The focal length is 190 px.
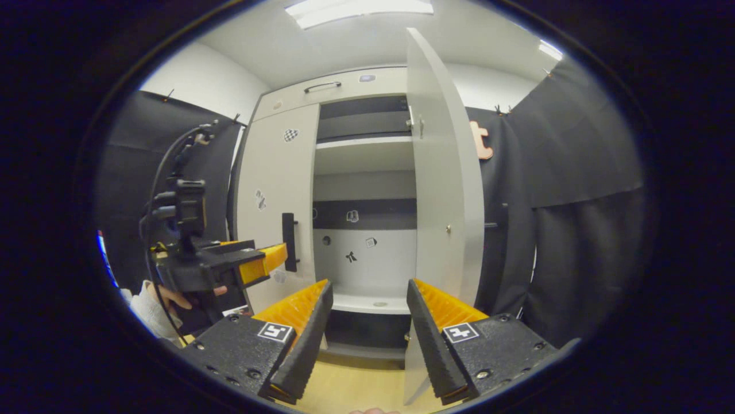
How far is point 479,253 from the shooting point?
102 mm

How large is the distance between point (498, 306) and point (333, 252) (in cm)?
101.5

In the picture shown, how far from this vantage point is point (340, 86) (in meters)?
0.399

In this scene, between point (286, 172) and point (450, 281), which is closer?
point (450, 281)

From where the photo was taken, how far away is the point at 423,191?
278mm

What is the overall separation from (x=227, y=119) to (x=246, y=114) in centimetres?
21.4

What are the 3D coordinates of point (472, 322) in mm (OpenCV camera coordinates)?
(52, 63, 65)

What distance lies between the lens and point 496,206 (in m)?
0.801

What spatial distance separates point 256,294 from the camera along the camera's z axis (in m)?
0.417

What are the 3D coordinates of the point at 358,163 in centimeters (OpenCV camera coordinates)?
(-3.1, -16.5, 54.3)

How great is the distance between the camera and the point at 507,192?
791 mm

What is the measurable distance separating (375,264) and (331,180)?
38.6 centimetres

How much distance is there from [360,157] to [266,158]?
26.3cm

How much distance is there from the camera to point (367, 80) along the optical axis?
38.5 cm

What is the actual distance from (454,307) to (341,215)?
59.5 centimetres

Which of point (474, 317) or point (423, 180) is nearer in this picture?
point (474, 317)

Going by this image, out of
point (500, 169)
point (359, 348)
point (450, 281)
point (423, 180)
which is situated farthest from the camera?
point (500, 169)

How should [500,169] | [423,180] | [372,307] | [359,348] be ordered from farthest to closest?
[500,169] > [359,348] > [372,307] > [423,180]

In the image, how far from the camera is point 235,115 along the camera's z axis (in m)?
0.919

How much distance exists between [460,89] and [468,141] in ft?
4.204

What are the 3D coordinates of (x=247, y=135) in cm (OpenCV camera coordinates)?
(-38.2, -27.1, 43.9)

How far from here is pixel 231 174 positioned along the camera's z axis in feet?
3.135

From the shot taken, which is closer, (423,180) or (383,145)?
(423,180)
